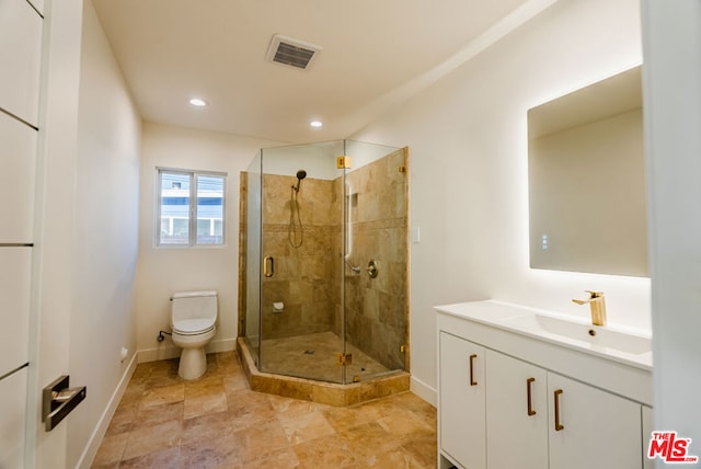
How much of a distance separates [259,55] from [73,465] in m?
2.61

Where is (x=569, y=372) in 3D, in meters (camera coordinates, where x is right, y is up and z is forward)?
(0.82, -0.52, 1.16)

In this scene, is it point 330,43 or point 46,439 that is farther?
point 330,43

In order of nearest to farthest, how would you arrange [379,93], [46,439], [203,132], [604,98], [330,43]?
1. [46,439]
2. [604,98]
3. [330,43]
4. [379,93]
5. [203,132]

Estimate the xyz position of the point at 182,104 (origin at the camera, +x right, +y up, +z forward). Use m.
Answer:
(-1.61, 1.25, 2.95)

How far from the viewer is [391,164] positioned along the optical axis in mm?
2893

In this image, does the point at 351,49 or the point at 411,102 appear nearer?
the point at 351,49

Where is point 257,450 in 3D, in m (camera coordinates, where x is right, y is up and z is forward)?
(-0.57, -1.33, 1.88)

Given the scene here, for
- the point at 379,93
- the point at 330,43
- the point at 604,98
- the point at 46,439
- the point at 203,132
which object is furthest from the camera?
the point at 203,132

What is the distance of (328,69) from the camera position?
233cm

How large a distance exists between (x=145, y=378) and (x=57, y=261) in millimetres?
2931

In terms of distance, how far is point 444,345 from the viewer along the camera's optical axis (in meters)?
1.74

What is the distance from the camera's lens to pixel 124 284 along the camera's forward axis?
259 cm

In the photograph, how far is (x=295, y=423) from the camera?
7.10 ft

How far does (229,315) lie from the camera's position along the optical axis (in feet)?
12.1

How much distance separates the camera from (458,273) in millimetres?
2199

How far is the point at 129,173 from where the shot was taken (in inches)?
106

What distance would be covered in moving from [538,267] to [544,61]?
113cm

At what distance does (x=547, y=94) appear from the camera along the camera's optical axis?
167 cm

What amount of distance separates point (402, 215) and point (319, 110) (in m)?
1.35

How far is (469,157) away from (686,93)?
1.87 m

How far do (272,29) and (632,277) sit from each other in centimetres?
232

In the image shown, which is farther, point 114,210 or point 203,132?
point 203,132
